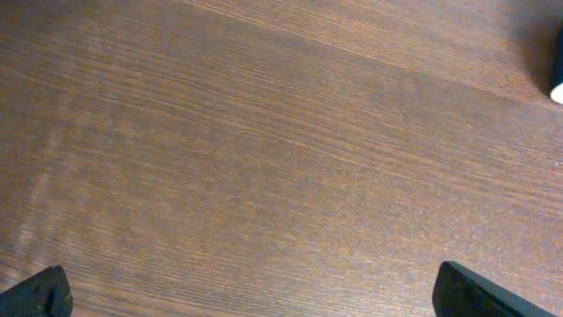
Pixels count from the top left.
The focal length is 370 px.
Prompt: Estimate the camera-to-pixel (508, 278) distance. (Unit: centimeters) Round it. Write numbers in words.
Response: Thirty-four centimetres.

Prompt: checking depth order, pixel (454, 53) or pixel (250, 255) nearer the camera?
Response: Pixel (250, 255).

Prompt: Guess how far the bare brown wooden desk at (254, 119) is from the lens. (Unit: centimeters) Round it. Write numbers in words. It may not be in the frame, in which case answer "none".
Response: Thirty-three centimetres.

